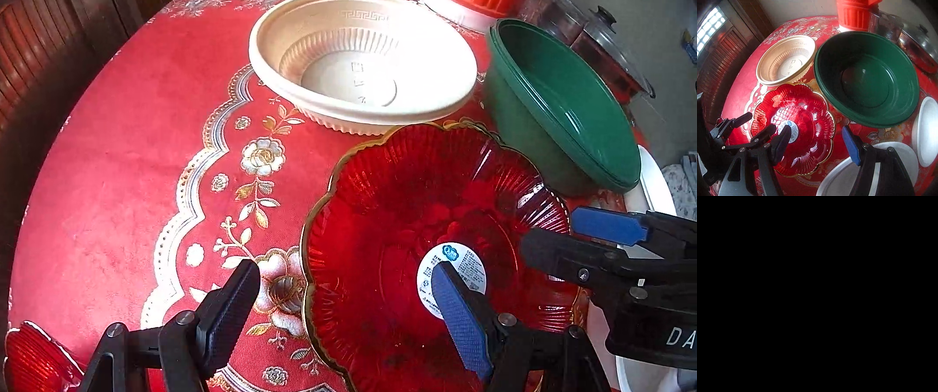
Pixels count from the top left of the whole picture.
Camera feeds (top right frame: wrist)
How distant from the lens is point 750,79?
0.25m

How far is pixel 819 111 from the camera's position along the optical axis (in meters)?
0.15

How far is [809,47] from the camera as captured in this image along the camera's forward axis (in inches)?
7.07

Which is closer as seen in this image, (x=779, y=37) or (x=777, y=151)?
(x=777, y=151)

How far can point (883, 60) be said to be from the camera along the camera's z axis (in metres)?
0.14

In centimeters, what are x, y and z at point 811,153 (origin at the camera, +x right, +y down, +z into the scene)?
(-0.9, 8.3, 13.4)

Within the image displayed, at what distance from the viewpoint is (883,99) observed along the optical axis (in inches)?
5.49

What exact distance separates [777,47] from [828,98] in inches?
8.14

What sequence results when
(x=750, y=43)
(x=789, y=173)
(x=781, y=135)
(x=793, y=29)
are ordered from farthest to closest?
(x=750, y=43), (x=793, y=29), (x=789, y=173), (x=781, y=135)

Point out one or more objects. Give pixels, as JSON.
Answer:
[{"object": "glass lid", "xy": [918, 40]}]

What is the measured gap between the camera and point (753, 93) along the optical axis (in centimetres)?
22.1

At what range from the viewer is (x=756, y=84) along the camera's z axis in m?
0.23

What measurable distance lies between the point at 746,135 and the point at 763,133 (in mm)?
130

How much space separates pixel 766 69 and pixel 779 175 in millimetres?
246

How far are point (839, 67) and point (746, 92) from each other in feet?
0.90

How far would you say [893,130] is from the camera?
4.61 inches

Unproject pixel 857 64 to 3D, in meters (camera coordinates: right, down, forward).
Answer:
(0.088, -0.079, 0.173)

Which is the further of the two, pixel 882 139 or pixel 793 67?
pixel 793 67
